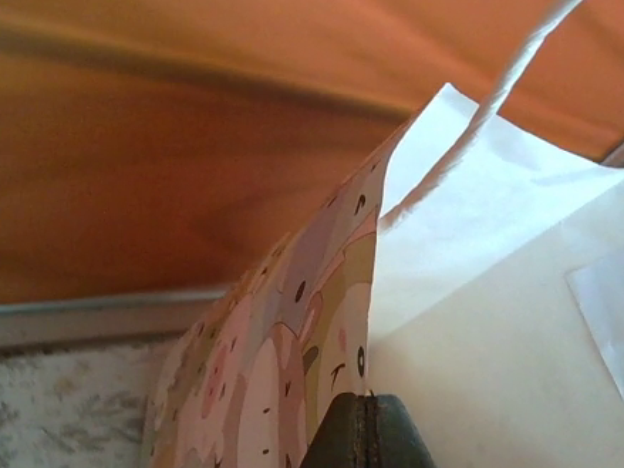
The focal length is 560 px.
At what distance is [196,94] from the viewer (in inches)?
11.96

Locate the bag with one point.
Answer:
[525,317]

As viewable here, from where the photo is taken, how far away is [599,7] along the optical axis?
347mm

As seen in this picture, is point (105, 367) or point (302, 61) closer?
point (302, 61)

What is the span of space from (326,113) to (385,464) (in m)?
0.300

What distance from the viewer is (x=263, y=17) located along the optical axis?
27.8 centimetres

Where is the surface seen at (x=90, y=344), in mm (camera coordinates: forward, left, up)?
(370, 142, -71)

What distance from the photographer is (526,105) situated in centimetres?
41.1

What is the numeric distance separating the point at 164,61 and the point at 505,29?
0.680 feet

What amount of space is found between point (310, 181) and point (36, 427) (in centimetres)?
22.6

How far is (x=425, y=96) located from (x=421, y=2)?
0.077 meters

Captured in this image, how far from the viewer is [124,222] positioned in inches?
14.19

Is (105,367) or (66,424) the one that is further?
(105,367)

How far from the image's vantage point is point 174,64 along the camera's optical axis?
0.283 meters

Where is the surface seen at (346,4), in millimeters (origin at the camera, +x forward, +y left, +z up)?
(287, -18, 119)

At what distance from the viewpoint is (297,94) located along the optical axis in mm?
329

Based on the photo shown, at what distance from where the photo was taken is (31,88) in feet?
0.875

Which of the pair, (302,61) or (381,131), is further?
(381,131)
